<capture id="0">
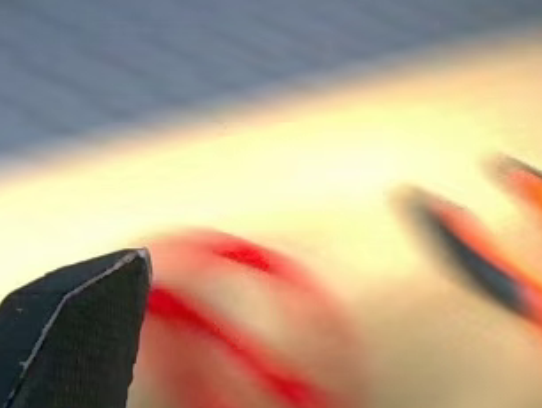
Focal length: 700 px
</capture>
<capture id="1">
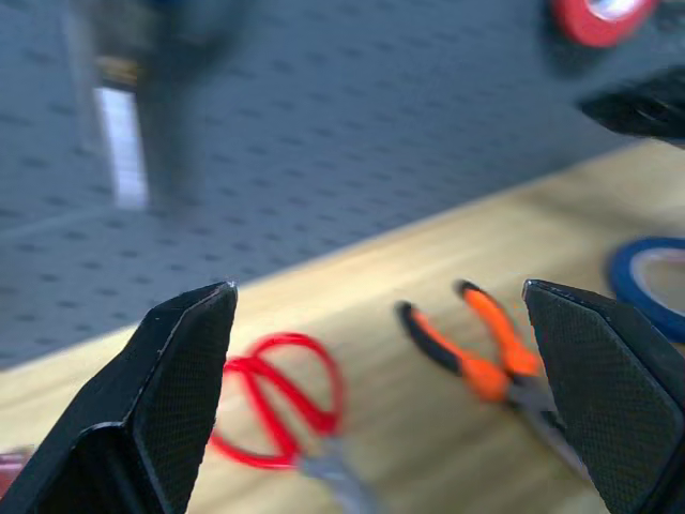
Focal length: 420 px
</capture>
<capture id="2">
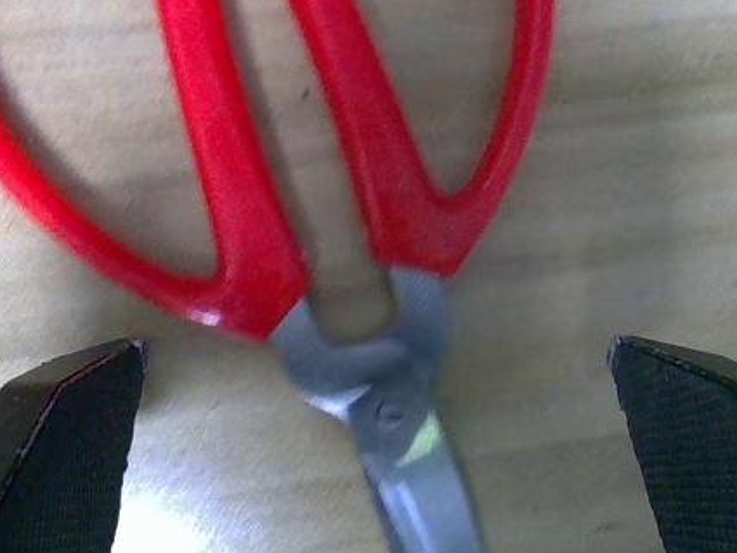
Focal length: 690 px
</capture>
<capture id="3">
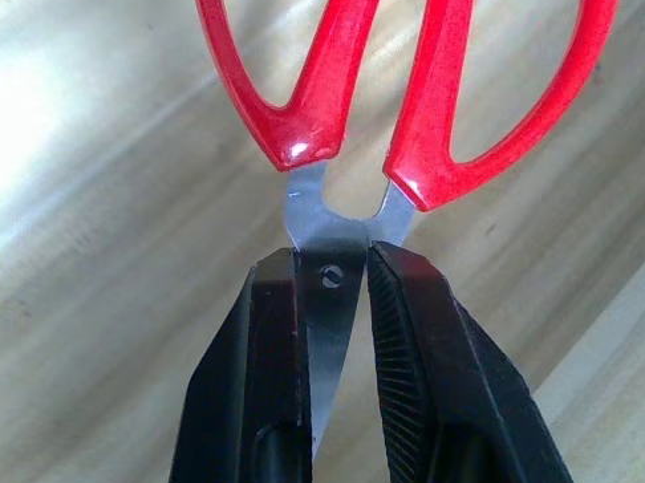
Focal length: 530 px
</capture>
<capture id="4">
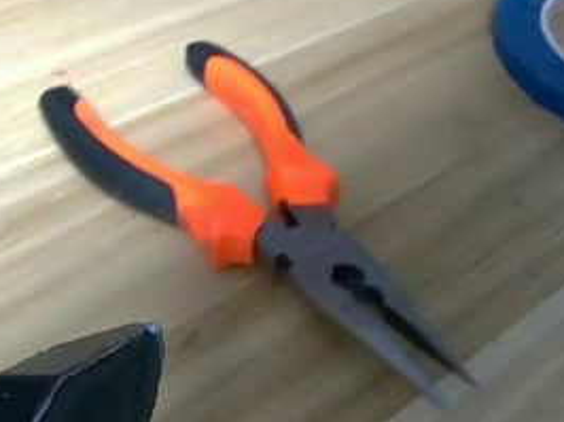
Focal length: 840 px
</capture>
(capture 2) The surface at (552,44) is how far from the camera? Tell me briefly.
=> Roughly 11.1 cm from the viewpoint.
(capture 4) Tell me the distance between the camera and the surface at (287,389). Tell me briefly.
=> 21.7 cm, roughly.
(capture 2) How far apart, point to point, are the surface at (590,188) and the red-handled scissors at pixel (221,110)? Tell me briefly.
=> Straight line: 6.0 cm.
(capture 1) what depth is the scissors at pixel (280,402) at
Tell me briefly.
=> Roughly 25.9 cm from the viewpoint.
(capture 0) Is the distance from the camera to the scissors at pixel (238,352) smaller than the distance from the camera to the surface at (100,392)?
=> No
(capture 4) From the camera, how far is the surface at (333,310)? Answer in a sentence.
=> It's 21.8 cm away.
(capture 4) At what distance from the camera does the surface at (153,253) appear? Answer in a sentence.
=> It's about 24.6 cm away.
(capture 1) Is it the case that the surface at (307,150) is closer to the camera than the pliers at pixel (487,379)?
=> No
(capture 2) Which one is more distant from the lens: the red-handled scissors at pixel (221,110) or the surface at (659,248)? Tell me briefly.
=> The surface at (659,248).
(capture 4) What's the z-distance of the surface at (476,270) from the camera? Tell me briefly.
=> Maybe 24.9 cm.
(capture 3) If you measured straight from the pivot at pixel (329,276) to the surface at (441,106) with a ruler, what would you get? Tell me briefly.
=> Best guess: 3.9 cm.
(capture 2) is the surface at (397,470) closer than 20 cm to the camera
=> Yes
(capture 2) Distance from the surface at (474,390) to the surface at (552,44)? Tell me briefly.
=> Roughly 5.6 cm in a straight line.
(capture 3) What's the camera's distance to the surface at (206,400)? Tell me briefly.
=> Roughly 6.5 cm.
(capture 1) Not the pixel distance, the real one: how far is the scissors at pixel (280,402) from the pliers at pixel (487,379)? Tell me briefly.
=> Just about 12.5 cm.
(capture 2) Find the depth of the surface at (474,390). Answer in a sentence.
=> That's 11.2 cm.
